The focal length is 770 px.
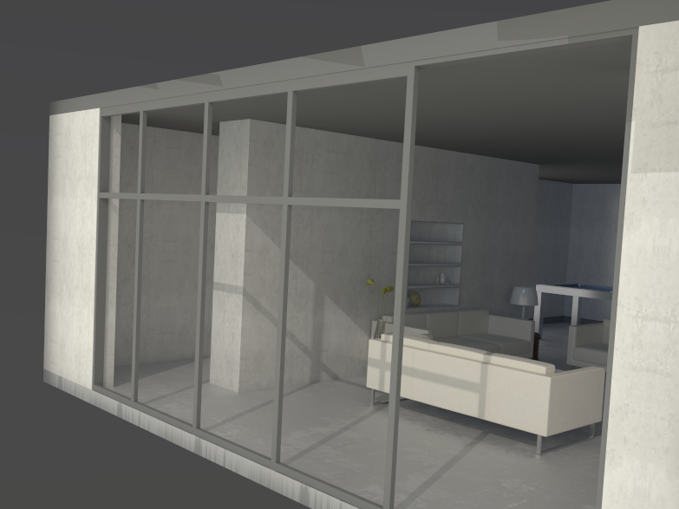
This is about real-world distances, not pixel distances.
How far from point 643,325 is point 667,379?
0.23 meters

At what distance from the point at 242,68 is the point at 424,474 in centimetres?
296

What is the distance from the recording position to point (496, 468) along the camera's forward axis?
5195 mm

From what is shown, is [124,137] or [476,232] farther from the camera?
[476,232]

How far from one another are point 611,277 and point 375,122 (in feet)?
26.0

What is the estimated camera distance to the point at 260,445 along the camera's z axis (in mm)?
5499

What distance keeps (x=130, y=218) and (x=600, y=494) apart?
5.98 meters

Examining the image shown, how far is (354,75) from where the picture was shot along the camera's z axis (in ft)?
14.5

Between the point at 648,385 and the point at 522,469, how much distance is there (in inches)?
90.8

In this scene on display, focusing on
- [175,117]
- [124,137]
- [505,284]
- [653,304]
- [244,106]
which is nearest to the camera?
[653,304]

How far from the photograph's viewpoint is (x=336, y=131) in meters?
7.57

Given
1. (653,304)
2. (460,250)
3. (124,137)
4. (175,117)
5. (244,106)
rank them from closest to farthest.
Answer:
(653,304)
(244,106)
(175,117)
(124,137)
(460,250)

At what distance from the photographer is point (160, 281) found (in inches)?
328

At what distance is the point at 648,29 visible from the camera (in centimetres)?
312

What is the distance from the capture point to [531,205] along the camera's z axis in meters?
10.0

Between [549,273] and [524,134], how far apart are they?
687cm

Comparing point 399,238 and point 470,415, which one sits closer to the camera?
point 399,238

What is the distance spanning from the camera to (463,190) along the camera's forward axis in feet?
29.8

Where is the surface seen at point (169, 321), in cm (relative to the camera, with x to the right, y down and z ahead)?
(-185, 73, 842)

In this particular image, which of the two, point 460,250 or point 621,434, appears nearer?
point 621,434

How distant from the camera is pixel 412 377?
646cm

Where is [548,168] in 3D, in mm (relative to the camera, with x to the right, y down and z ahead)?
(2910, -1195, 10654)

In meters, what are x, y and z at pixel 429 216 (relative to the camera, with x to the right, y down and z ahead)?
(1.02, -0.43, 8.71)
